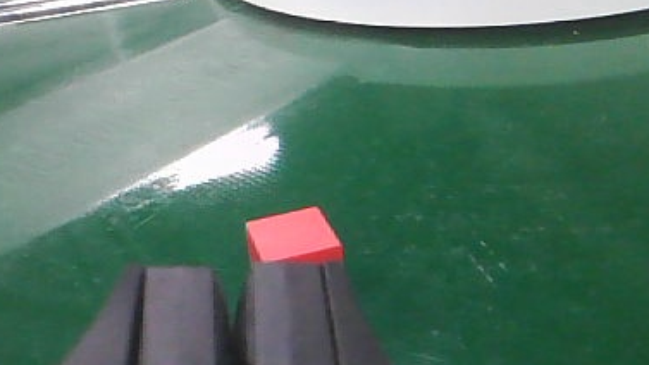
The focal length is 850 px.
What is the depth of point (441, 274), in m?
0.392
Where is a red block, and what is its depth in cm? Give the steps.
Position in the image: (298, 235)
Edge pixels: (249, 240), (335, 233)
Apparent span = √((335 − 249)² + (240 − 233)²) = 86 px
Real span ≈ 3.8 cm
Depth = focal length × real span ÷ apparent span = 850 × 3.8 ÷ 86 = 37.6 cm
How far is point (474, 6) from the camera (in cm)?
64.4
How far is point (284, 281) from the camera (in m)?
0.107
